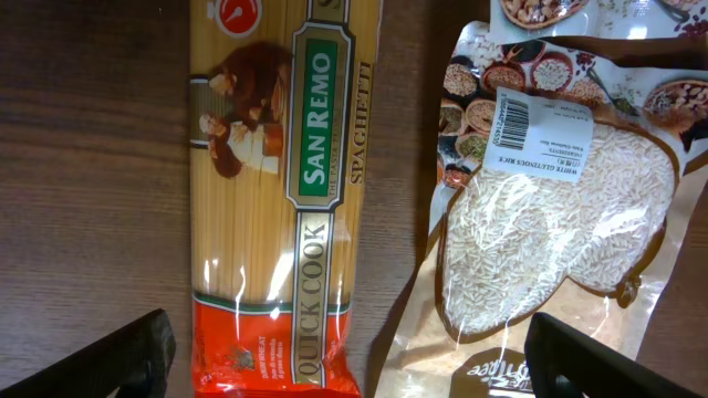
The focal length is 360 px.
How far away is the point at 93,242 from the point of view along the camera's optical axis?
7.59 inches

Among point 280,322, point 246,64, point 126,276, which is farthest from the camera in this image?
point 126,276

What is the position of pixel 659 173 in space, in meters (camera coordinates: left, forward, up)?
(-0.158, 0.182, 0.013)

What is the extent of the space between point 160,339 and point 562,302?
0.206 meters

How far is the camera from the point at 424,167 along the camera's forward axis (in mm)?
195

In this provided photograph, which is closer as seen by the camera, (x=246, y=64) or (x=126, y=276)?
(x=246, y=64)

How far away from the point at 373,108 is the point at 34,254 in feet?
0.651

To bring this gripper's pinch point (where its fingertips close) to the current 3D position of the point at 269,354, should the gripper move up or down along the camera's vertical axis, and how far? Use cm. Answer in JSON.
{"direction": "down", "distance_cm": 4.3}

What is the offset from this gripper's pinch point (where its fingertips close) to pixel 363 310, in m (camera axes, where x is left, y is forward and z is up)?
(-0.008, 0.114, -0.030)

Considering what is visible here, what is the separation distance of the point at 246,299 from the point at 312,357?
4.5 centimetres

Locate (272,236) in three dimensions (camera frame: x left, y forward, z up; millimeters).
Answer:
(36, 165, -18)

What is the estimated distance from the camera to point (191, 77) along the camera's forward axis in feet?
0.527

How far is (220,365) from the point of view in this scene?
0.182m

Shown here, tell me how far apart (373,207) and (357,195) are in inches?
1.10

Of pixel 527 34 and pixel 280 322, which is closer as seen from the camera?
pixel 527 34

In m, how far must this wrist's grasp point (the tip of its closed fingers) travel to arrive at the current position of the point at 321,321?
0.088

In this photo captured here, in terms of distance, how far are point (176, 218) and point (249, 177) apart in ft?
0.204

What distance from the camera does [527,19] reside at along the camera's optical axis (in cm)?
15.1

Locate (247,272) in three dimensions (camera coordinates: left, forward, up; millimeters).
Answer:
(49, 169, -35)

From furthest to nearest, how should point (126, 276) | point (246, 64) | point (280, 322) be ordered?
point (126, 276) → point (280, 322) → point (246, 64)

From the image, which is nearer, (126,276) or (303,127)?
(303,127)

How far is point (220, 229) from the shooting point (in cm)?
16.8

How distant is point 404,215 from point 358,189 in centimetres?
4.0

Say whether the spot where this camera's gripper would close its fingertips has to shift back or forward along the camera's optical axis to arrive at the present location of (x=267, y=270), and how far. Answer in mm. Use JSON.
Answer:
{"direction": "forward", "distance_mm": 74}

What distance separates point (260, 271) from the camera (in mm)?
169

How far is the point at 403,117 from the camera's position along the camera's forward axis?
0.622 ft

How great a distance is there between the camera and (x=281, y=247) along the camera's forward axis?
0.547 ft
